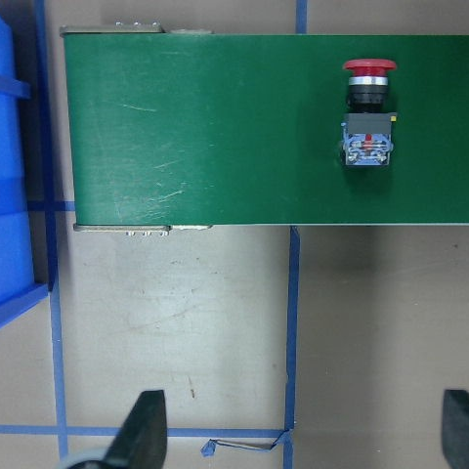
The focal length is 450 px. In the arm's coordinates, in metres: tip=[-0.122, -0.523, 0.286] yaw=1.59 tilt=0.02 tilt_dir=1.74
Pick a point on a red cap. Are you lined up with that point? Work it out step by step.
Red cap: at (362, 67)
Where the gripper would land: (283, 261)
Offset right in the picture ≈ 0.062 m
Offset up in the picture ≈ 0.164 m
Picture right, in the arm's axes = (cos(yaw), sin(yaw)) = (cos(1.59), sin(1.59)) = (-0.019, 1.000)
Picture up, in the arm's axes = (-sin(yaw), cos(yaw)) = (-1.000, -0.019)
Move = offset right × picture right + offset up × picture up = 0.062 × (-0.019, 1.000) + 0.164 × (-1.000, -0.019) = (-0.165, 0.059) m
New position = tip + move = (-0.122, -0.523) + (-0.165, 0.059) = (-0.287, -0.464) m
Distance to move = √((-0.165)² + 0.059²) = 0.175 m
Lined up (within 0.02 m)? 0.175 ≥ 0.02, so no
